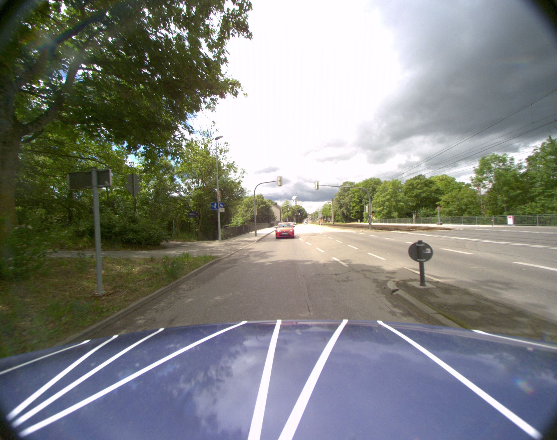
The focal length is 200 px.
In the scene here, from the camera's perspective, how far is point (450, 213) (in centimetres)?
3219

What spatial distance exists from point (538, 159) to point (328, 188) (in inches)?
955

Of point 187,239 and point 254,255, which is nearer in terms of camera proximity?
point 254,255

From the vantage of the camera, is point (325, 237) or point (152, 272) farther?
point (325, 237)

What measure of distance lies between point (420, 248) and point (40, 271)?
15723 mm

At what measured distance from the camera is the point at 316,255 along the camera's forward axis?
1040cm

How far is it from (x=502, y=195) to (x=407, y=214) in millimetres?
41926

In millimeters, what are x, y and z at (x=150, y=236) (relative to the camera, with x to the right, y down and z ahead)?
(-6827, 747, 10338)

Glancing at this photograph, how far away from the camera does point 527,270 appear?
20.7ft

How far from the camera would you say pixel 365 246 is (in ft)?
44.7

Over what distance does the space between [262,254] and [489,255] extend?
10.2 metres

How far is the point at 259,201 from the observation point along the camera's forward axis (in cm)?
5056

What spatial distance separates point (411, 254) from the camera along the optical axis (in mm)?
10054

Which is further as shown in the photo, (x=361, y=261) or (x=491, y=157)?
(x=491, y=157)

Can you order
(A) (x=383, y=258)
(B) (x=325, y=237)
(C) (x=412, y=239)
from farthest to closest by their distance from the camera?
(B) (x=325, y=237)
(C) (x=412, y=239)
(A) (x=383, y=258)

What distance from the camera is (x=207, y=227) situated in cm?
1897

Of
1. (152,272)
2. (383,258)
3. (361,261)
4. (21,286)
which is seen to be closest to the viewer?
(21,286)

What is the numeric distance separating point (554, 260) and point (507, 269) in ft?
9.19

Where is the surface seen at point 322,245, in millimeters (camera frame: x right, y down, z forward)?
(3276, 1747, 14851)

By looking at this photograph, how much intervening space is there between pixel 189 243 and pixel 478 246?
1832 cm

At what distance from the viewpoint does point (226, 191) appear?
19.4 meters

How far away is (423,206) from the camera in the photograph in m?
57.0

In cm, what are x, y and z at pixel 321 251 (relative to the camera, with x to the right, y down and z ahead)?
(248, 175, 1169)
